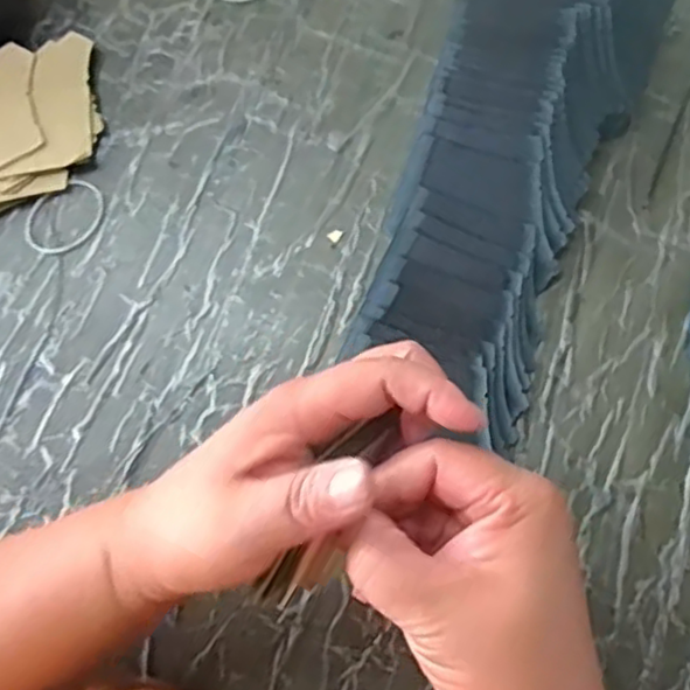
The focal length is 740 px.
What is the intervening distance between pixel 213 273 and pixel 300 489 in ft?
0.76

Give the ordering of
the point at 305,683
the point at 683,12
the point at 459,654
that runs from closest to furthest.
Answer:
the point at 459,654 → the point at 305,683 → the point at 683,12

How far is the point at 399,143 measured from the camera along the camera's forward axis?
1.512 feet

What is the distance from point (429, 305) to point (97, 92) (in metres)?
0.26

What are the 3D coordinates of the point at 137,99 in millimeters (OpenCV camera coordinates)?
(-130, -160, 495)

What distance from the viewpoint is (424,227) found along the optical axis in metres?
0.44

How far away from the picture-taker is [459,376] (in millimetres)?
412

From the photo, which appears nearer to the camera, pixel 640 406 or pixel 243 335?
pixel 640 406

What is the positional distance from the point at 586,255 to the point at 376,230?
0.13 m

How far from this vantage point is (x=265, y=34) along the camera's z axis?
1.620ft

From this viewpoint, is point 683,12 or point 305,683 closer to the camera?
point 305,683

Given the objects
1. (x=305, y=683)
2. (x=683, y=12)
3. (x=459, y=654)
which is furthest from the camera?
(x=683, y=12)

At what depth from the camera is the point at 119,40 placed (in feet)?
1.66

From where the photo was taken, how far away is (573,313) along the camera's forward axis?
42.1 cm

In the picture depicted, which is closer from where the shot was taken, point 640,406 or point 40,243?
point 640,406

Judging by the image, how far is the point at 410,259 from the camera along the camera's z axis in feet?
1.42

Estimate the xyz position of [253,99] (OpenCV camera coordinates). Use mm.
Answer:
(-57, -160, 485)

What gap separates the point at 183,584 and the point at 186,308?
0.21 meters

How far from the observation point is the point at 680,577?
0.38 meters

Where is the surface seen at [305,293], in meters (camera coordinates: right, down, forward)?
(-0.021, -0.032, 0.450)

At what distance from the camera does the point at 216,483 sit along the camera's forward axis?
27.7cm

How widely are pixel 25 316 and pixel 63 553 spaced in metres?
0.20
